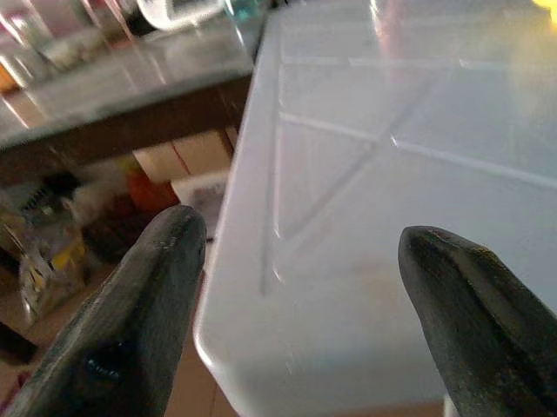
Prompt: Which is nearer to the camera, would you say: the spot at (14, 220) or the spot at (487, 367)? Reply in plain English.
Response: The spot at (487, 367).

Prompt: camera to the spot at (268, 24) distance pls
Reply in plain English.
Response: 60.8 centimetres from the camera.

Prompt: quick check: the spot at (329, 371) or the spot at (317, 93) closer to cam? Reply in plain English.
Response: Pretty sure it's the spot at (329, 371).

